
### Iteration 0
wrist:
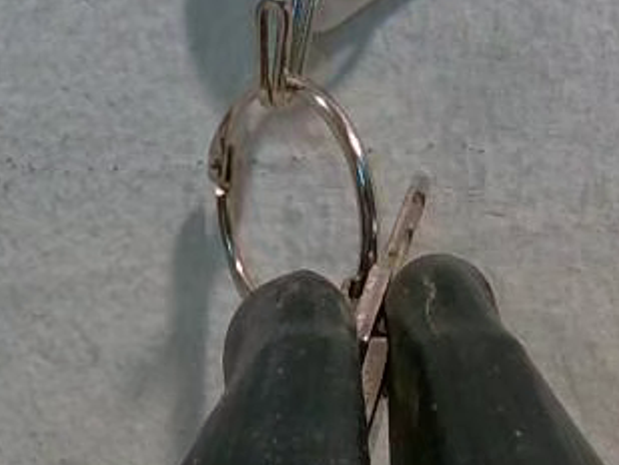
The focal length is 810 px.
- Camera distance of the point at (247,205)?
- 14.8 cm
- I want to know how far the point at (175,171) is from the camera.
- 14.9 cm

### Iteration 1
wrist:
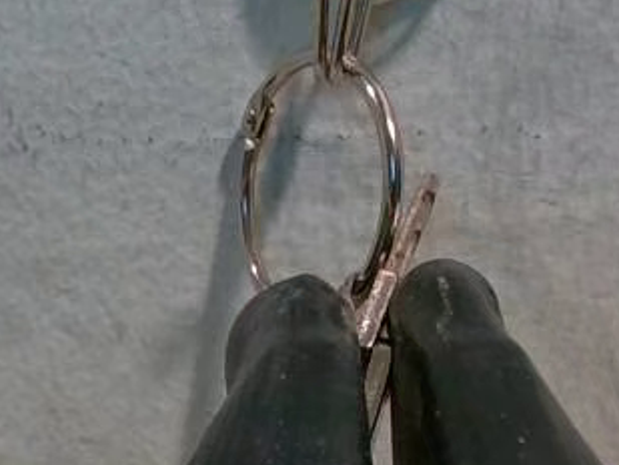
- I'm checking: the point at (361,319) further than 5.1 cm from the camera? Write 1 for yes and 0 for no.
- 1
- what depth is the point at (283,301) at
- 9.6 cm

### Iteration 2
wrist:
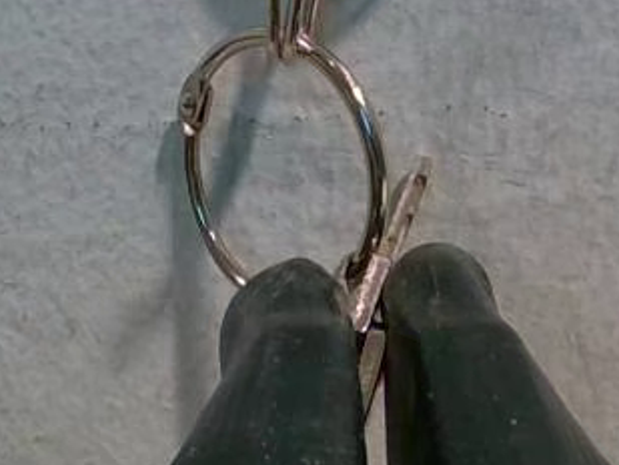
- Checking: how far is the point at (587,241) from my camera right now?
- 13.0 cm

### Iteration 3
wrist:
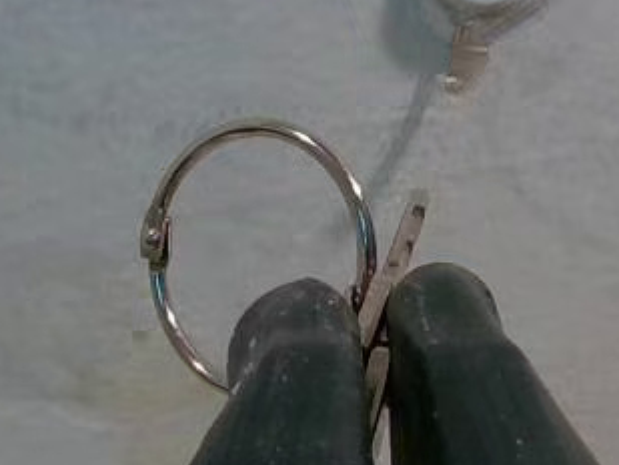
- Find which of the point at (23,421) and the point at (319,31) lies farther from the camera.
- the point at (23,421)
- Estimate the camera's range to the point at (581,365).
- 25.4 cm
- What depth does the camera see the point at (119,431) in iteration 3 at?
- 25.9 cm
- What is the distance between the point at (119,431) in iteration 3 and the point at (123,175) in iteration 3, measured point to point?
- 8.8 cm

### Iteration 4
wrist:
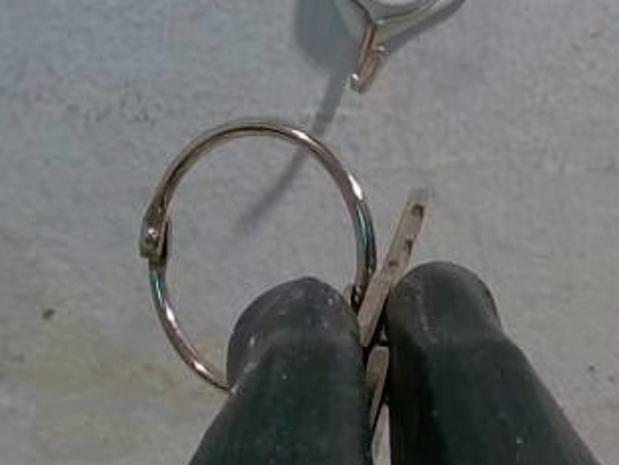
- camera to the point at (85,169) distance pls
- 23.5 cm
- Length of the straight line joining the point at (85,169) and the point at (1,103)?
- 2.9 cm
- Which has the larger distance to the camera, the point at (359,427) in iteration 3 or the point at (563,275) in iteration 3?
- the point at (563,275) in iteration 3
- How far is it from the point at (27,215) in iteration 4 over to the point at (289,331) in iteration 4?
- 17.9 cm
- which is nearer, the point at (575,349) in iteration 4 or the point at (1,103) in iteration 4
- the point at (1,103) in iteration 4
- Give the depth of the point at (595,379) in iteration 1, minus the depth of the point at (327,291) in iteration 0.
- 4.1 cm
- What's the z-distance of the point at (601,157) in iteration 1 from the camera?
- 13.1 cm
